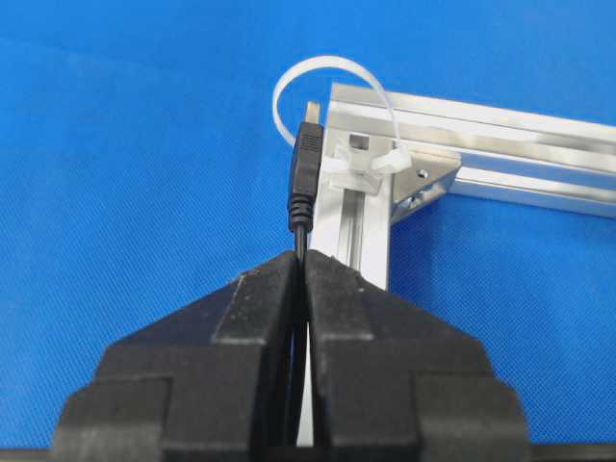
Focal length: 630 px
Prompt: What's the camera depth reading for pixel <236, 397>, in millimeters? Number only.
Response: 79

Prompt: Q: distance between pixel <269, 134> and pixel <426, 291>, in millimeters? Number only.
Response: 99

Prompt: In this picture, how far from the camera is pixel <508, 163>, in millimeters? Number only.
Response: 240

